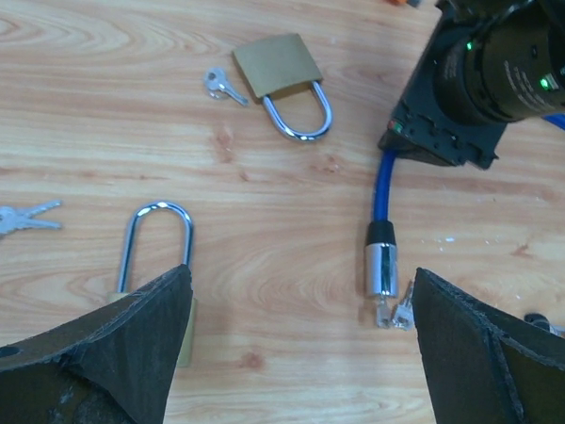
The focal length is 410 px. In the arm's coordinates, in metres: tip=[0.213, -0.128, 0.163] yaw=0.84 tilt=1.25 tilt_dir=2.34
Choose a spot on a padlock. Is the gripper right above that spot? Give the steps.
Padlock: pixel (273, 60)
Going straight down, the gripper lands at: (249, 327)
Error right in the image ≈ 0.004 m
Error up in the image ≈ 0.222 m
Image right, in the arm's axes = (cos(yaw), sin(yaw)) = (cos(0.84), sin(0.84)) = (0.667, 0.745)
Image up, in the arm's axes = (-sin(yaw), cos(yaw)) = (-0.745, 0.667)
Move = error right × image right + error up × image up = 0.004 × (0.667, 0.745) + 0.222 × (-0.745, 0.667) = (-0.163, 0.151) m
Goal = tip + move = (0.213, -0.128) + (-0.163, 0.151) = (0.050, 0.023) m
Length of the move = √((-0.163)² + 0.151²) = 0.222 m
Lined up (within 0.02 m)? 0.222 ≥ 0.02, so no
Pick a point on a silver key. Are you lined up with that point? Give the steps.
Silver key: pixel (216, 80)
Going straight down, the gripper lands at: (249, 327)
Error right in the image ≈ -0.042 m
Error up in the image ≈ 0.201 m
Image right, in the arm's axes = (cos(yaw), sin(yaw)) = (cos(0.84), sin(0.84)) = (0.667, 0.745)
Image up, in the arm's axes = (-sin(yaw), cos(yaw)) = (-0.745, 0.667)
Move = error right × image right + error up × image up = -0.042 × (0.667, 0.745) + 0.201 × (-0.745, 0.667) = (-0.178, 0.103) m
Goal = tip + move = (0.213, -0.128) + (-0.178, 0.103) = (0.035, -0.025) m
Length of the move = √((-0.178)² + 0.103²) = 0.206 m
Lined up (within 0.02 m)? 0.206 ≥ 0.02, so no
